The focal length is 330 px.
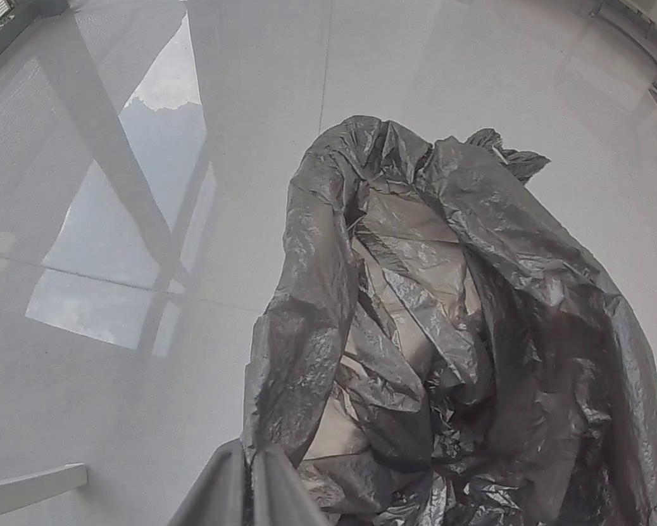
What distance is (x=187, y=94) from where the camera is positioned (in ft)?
1.659

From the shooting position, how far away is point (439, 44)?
71.4cm

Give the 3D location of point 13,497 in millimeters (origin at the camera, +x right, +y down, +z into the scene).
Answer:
(-232, 190, 140)

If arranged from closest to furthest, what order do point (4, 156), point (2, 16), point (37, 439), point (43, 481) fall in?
1. point (43, 481)
2. point (37, 439)
3. point (4, 156)
4. point (2, 16)

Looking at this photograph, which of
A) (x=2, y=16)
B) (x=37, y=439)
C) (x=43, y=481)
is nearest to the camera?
(x=43, y=481)

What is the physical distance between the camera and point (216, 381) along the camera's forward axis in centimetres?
33.5

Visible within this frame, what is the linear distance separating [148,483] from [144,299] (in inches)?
8.51

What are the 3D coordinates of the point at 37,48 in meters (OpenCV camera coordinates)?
(-0.691, -0.573, 0.522)

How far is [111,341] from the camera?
0.322m

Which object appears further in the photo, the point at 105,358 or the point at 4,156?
the point at 4,156

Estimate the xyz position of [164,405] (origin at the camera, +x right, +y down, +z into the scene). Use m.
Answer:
(-0.174, 0.160, 0.310)

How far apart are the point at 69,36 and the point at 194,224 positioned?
2.325ft

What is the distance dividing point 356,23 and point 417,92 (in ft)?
0.882

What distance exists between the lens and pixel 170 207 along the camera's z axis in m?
0.409

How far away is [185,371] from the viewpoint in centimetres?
33.1

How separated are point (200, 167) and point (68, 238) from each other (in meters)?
0.221

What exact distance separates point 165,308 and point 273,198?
0.680ft

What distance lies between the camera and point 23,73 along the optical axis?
47.8 centimetres

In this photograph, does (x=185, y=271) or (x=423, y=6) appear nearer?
(x=185, y=271)

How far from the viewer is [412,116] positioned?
57.0 centimetres

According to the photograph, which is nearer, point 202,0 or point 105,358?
point 105,358

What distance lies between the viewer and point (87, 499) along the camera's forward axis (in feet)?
0.800

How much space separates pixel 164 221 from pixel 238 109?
9.52 inches
